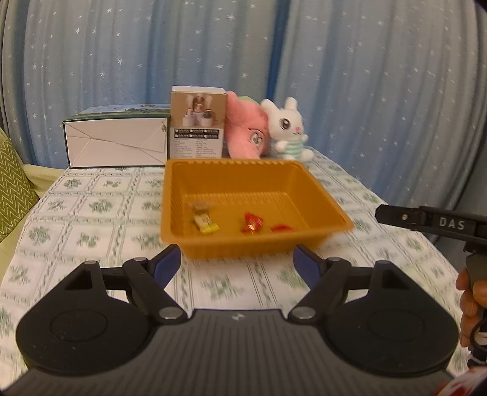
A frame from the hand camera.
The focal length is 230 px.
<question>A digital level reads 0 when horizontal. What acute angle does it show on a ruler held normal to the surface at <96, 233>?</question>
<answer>Approximately 90 deg.</answer>
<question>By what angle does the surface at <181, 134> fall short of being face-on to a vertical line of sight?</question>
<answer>Approximately 88 deg.</answer>
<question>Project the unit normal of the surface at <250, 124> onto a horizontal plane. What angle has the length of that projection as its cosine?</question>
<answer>Approximately 20 deg.</answer>
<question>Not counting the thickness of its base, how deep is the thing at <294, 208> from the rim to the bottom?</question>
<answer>Approximately 6.4 centimetres.</answer>
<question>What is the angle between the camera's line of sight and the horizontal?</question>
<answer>Approximately 33 deg.</answer>
